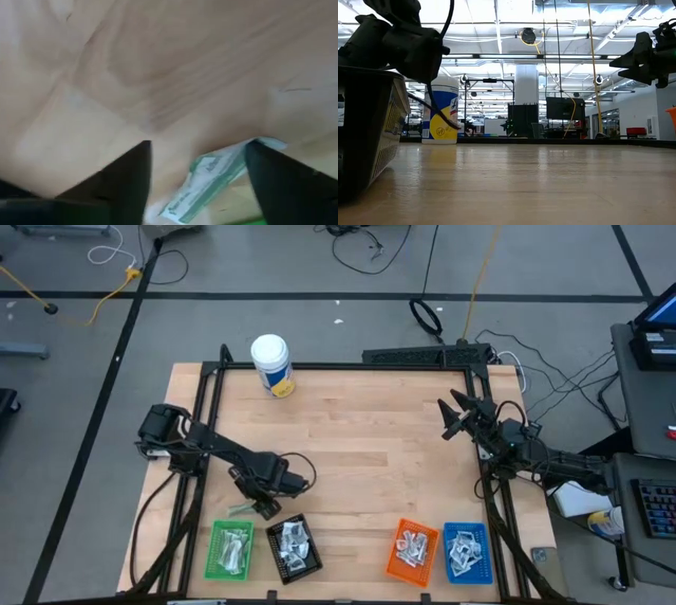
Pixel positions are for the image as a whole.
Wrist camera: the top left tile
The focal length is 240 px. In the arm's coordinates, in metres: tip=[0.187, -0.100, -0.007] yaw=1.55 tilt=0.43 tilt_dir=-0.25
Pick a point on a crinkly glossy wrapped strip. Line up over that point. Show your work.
Crinkly glossy wrapped strip: pixel (207, 182)
Going straight down, the gripper lands at: (198, 148)
Error right in the picture ≈ 0.007 m
Error up in the picture ≈ -0.025 m
Picture right, in the arm's axes = (cos(yaw), sin(yaw)) = (cos(1.55), sin(1.55)) = (0.021, 1.000)
Picture up, in the arm's axes = (-sin(yaw), cos(yaw)) = (-1.000, 0.021)
Move = error right × picture right + error up × picture up = 0.007 × (0.021, 1.000) + (-0.025) × (-1.000, 0.021) = (0.025, 0.006) m
New position = tip + move = (0.187, -0.100) + (0.025, 0.006) = (0.212, -0.094) m
Distance to move = √(0.025² + 0.006²) = 0.026 m
Lined up to begin with (within 0.02 m)? 0.026 ≥ 0.02, so no
